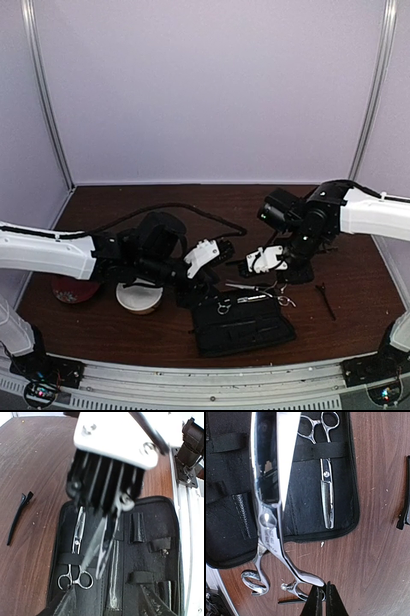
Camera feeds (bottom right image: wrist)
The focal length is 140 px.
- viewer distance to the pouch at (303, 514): 18 cm
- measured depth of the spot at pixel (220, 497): 13 cm
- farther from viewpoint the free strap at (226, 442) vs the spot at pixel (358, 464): The spot at pixel (358, 464)
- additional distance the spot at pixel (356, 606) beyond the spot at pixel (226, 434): 15 cm
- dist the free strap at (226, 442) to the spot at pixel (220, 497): 6 cm
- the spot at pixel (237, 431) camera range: 13 cm
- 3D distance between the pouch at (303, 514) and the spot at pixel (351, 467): 8 cm
